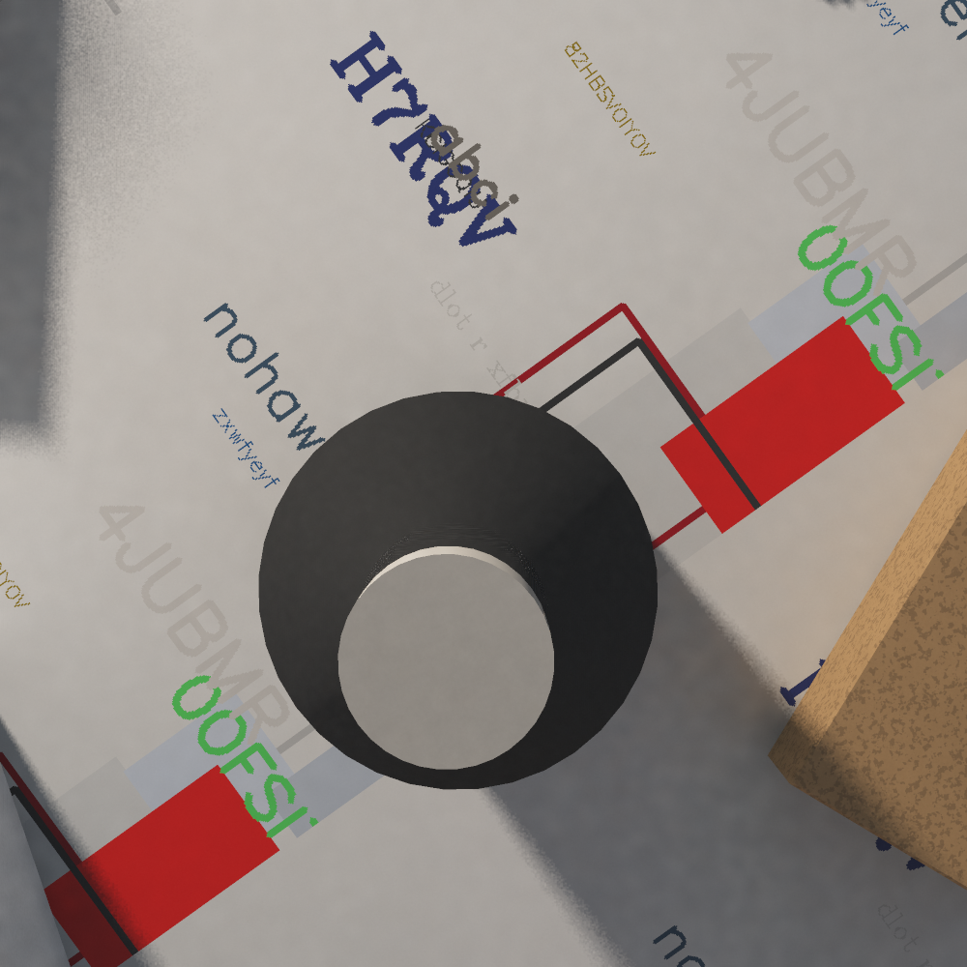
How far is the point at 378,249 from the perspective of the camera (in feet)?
1.99

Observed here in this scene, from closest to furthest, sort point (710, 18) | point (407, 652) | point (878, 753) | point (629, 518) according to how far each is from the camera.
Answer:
point (407, 652) → point (629, 518) → point (878, 753) → point (710, 18)

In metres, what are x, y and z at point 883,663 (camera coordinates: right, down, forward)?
(0.101, 0.046, 0.564)

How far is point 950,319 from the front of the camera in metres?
0.61

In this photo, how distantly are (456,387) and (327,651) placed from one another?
0.738 feet

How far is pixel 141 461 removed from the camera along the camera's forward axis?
0.61m

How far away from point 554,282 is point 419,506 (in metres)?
0.24

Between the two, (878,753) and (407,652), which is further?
(878,753)

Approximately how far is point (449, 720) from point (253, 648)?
1.009 ft

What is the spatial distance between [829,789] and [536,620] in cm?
27.5

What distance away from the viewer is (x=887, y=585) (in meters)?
0.59

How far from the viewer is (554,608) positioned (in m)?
0.38

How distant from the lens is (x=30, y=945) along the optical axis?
1.911 ft

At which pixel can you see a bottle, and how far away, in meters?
[456, 600], 0.309 meters

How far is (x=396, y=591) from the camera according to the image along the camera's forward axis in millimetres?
309

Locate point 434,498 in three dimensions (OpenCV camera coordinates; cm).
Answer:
(-0.8, 0.3, 38.1)

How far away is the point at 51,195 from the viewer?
1.991 ft

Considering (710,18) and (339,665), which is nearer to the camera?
(339,665)
